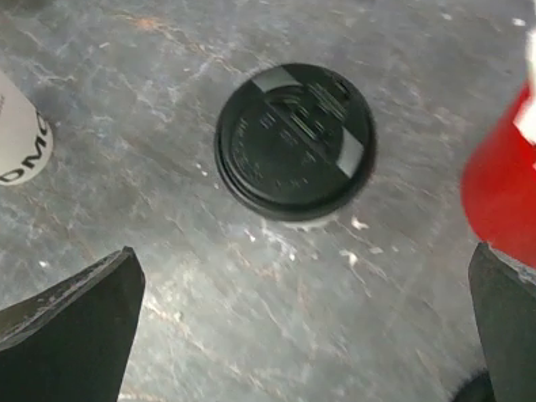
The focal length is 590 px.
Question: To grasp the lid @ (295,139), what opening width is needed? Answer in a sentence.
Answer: The physical width of the lid @ (295,139) comes out to 3.4 inches.

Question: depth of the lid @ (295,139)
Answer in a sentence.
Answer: The lid @ (295,139) lies at roughly 12.3 inches from the camera.

